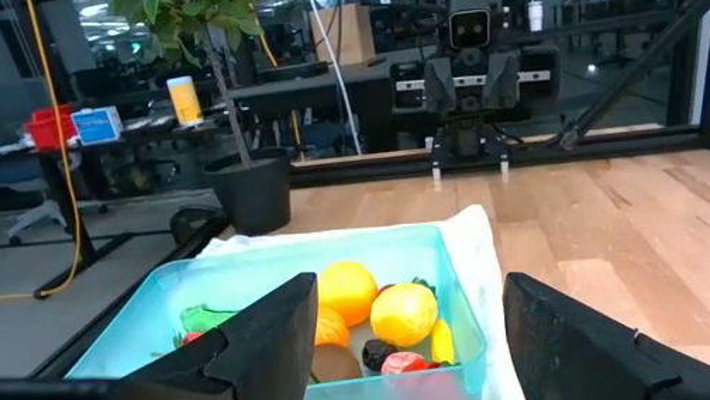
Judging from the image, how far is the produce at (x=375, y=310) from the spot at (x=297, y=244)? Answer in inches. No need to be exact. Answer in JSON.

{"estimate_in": 5}

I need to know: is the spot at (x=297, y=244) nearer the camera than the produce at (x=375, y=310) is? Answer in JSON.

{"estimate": false}

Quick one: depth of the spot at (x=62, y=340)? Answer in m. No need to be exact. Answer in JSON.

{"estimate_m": 2.02}

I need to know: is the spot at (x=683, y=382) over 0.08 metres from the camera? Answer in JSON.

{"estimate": false}

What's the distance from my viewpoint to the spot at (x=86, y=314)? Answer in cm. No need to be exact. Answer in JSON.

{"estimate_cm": 220}

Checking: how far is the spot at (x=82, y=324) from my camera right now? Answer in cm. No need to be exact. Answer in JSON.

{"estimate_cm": 212}

